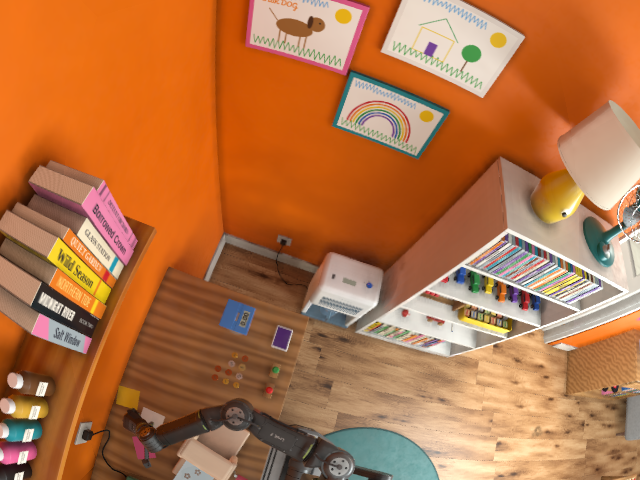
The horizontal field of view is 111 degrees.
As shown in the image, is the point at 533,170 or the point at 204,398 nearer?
the point at 533,170

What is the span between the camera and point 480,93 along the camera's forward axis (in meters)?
0.820

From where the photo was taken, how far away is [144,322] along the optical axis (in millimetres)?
1137

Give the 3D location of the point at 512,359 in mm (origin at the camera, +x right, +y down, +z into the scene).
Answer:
(1551, 963, 2225)

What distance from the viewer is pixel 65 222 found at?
40.3 cm

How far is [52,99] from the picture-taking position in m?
0.390

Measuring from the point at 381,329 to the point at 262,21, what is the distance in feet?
5.689

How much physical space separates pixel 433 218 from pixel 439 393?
4.381 feet

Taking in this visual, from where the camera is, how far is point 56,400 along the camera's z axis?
1.420 feet

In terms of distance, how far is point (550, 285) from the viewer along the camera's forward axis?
3.404ft

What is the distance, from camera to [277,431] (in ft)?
2.622

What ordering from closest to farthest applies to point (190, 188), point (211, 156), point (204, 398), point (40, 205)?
1. point (40, 205)
2. point (204, 398)
3. point (190, 188)
4. point (211, 156)

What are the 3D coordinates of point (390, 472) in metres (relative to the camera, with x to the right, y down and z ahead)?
(0.446, 1.470, 1.694)

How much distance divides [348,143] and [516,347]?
224.5 centimetres

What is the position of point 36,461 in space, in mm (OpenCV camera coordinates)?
(-546, 427, 361)

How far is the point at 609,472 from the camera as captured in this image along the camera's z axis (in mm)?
1841

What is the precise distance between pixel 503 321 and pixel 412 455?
105.7 cm

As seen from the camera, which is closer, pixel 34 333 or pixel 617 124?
pixel 34 333

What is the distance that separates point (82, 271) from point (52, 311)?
90mm

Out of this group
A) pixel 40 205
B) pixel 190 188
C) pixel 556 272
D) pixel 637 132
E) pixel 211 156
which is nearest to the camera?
pixel 40 205

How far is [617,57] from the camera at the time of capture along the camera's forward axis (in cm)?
54.0

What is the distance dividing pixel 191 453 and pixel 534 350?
2.694 m

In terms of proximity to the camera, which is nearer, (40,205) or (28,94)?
(28,94)
